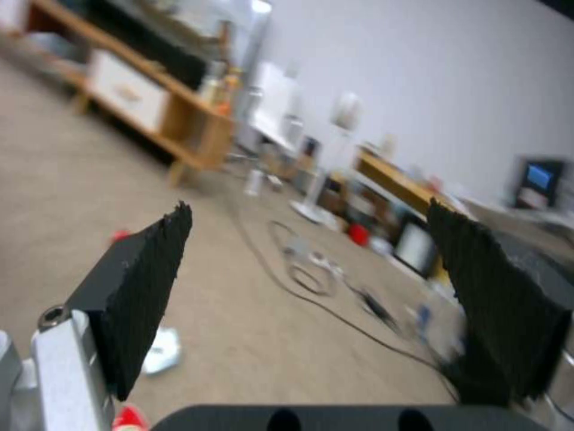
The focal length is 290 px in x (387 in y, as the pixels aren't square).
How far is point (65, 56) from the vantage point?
1730mm

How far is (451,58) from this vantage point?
3.989m

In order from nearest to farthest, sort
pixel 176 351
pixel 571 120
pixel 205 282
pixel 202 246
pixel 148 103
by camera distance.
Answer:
pixel 176 351, pixel 205 282, pixel 202 246, pixel 148 103, pixel 571 120

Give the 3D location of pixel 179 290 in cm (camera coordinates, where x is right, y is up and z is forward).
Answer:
(-34.5, -18.1, 93.2)

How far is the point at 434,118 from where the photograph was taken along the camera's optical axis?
4.104 metres

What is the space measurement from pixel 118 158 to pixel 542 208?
7.189 feet

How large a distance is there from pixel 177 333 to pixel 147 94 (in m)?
1.195

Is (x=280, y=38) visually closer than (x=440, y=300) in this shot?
No

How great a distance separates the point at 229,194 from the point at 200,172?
10.36 inches

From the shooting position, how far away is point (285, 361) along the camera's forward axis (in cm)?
92.9

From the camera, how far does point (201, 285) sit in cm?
101.3

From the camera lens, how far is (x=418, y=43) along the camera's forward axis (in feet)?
13.281

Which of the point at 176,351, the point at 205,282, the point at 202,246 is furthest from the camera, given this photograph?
the point at 202,246

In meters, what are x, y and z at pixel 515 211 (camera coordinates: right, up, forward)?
(1.252, 0.013, 1.572)

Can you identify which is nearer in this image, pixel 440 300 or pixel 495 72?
pixel 440 300

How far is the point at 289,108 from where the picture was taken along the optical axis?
326.0 centimetres

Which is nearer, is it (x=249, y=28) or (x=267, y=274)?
(x=267, y=274)

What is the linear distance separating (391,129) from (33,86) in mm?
3947

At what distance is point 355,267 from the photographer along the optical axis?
2341mm

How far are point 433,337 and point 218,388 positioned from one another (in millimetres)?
1460

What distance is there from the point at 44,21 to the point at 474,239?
93.94 inches

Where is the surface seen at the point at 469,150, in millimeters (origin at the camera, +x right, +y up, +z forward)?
(2575, 681, 4069)

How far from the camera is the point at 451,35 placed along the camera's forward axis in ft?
12.997
